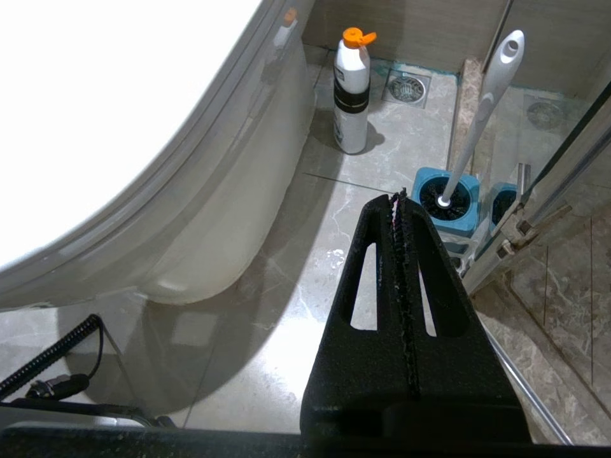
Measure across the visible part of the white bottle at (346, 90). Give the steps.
Real size ≈ 5.7 cm
Opposite edges: (334, 89), (368, 92)
Size in the image = √((368 - 334)² + (92 - 89)²) = 34 px
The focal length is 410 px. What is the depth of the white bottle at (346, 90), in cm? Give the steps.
Distance = focal length · real size / size in the image = 410 · 5.7 / 34 = 68.7 cm
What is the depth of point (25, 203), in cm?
29.9
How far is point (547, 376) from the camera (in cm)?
59.8
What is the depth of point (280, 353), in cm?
65.3
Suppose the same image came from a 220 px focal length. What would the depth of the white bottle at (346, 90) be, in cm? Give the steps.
Distance = focal length · real size / size in the image = 220 · 5.7 / 34 = 36.9 cm
